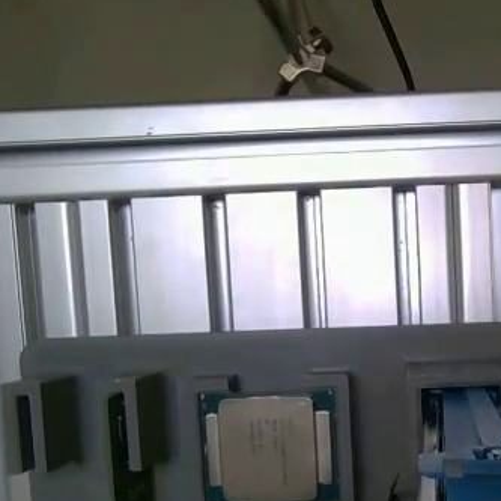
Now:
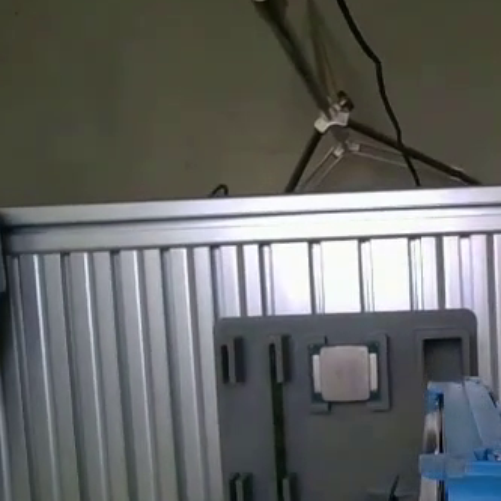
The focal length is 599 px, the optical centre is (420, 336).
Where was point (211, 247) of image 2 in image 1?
[18, 206]
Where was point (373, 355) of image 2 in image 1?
[324, 414]
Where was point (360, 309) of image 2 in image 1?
[303, 323]
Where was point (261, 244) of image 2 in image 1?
[112, 200]
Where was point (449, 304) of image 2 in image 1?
[470, 316]
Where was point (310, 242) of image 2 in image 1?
[207, 197]
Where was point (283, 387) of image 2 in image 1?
[155, 472]
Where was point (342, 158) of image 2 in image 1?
hidden
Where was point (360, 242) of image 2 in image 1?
[302, 197]
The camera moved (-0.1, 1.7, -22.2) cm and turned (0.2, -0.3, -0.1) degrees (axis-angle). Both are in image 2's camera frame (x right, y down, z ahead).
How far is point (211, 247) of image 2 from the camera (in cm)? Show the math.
Same point in image 1: (18, 206)
Lens distortion: too large to triangulate
Depth ≈ 46.9 cm
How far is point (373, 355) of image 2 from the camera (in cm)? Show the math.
Same point in image 1: (324, 414)
Lens distortion: small
Corrected for the turn = (324, 414) rotated by (-0.2, 0.3, 0.1) degrees = (327, 416)
Shift in y = 416 - 355 = 61 px
Pixels from centre = 416 - 336 = 80 px
Depth = (focal length · move down - pixels from centre · move ahead) / shift = (599 · 1.7 - 80 · (-22.2)) / 61 = (1018.3 - (-1776)) / 61 = 2794.3 / 61 = 45.8 cm
